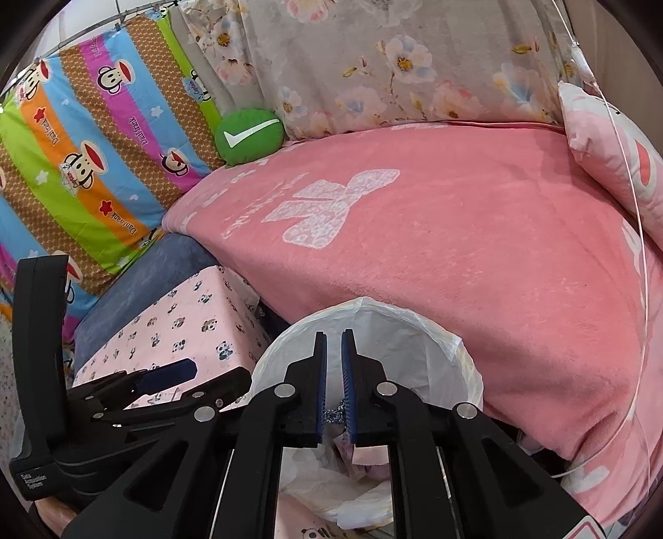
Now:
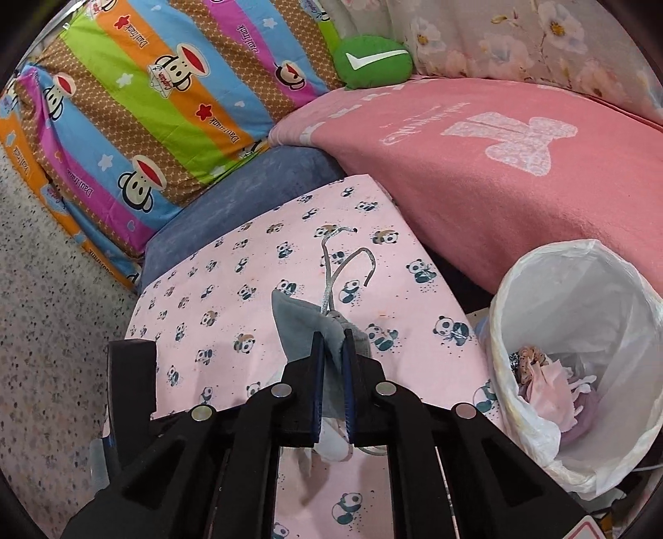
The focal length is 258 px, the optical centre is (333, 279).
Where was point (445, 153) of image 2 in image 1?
[256, 242]
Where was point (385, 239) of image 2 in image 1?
[209, 327]
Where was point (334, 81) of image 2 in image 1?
[216, 160]
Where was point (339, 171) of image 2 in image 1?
[211, 256]
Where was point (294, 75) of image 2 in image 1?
[178, 162]
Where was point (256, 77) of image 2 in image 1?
[146, 169]
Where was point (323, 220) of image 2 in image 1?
[178, 313]
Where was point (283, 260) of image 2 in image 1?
[154, 348]
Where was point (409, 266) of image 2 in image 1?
[217, 348]
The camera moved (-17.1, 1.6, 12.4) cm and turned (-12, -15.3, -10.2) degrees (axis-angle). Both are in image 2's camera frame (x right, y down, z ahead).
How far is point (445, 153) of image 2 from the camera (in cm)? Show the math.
In image 1: (256, 242)
Lens distortion: too large to triangulate
Estimated depth ≈ 33.8 cm
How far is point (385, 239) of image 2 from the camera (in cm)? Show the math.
In image 1: (209, 327)
Lens distortion: too large to triangulate
Estimated depth ≈ 32.6 cm
